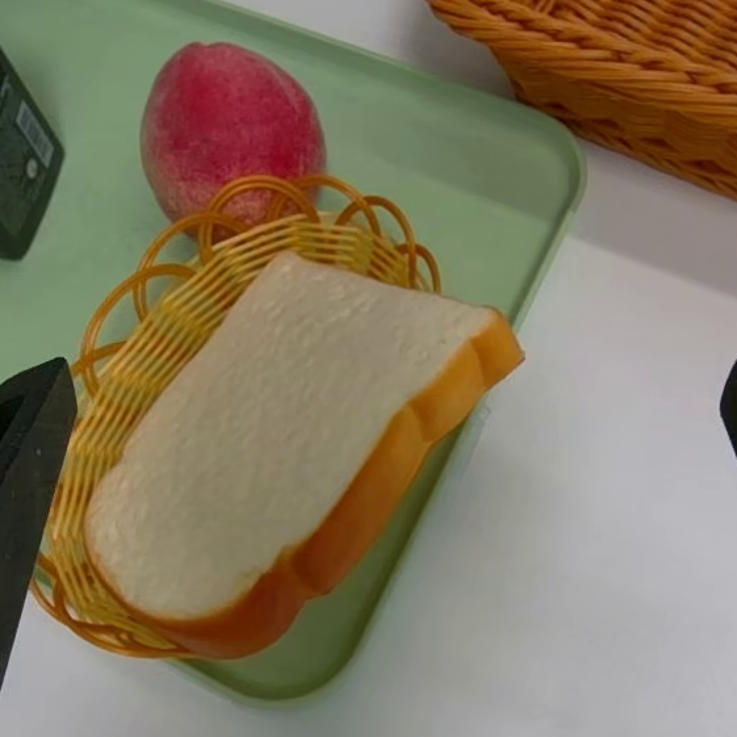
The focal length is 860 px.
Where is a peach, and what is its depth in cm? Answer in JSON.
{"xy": [230, 125], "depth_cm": 30.5}
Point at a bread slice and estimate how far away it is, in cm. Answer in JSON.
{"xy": [347, 365], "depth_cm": 26.2}
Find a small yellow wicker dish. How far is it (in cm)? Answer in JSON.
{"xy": [359, 237], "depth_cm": 31.7}
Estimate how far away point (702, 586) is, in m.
0.304
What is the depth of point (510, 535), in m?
0.317
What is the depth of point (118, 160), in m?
0.384
